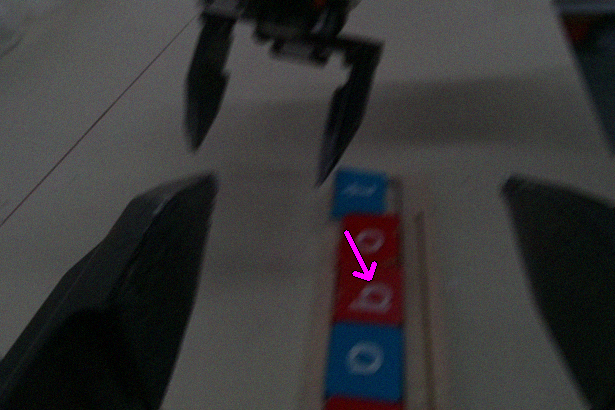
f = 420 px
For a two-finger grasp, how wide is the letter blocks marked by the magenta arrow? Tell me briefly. It's about 3.2 centimeters across.
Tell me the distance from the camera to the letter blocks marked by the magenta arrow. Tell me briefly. Roughly 20.5 centimeters from the viewpoint.
